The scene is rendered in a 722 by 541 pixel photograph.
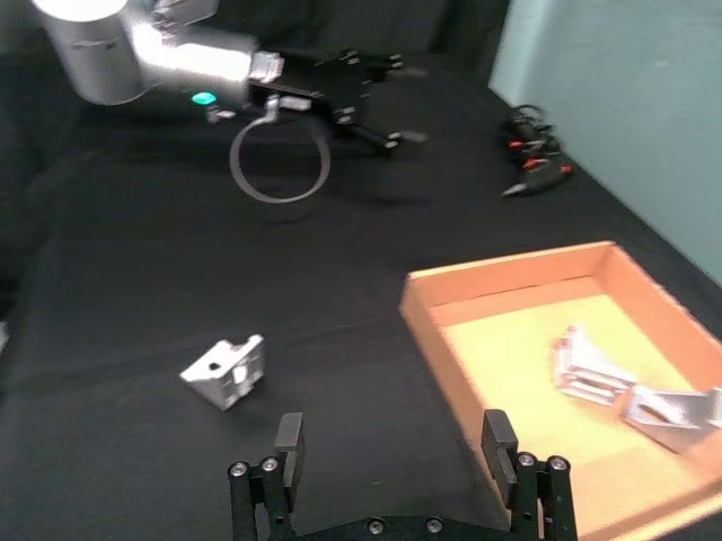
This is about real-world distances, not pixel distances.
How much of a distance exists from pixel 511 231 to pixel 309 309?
23.2 cm

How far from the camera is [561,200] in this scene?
1.660 ft

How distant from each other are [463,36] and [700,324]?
0.740m

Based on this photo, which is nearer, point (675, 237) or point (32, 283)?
point (32, 283)

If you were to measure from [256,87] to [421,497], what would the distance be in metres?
0.314

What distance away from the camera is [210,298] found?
341 mm

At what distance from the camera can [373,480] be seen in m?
0.259

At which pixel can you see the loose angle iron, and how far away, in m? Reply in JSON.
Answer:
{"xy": [225, 370], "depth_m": 0.251}

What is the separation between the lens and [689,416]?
0.300m

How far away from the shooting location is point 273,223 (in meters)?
0.412

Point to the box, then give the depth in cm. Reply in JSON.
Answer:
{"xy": [436, 338], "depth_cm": 30.6}

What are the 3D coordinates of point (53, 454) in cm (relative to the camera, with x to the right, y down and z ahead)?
(-17.2, 10.3, 24.7)

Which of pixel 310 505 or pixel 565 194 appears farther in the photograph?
pixel 565 194

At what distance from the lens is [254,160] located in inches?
18.94

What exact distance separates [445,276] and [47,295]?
29.5 cm

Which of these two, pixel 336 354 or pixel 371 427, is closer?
pixel 371 427

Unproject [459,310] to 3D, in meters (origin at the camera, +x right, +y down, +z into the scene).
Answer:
(0.081, 0.032, 0.363)

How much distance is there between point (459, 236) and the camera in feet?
1.432

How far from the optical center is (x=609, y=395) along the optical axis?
304 millimetres
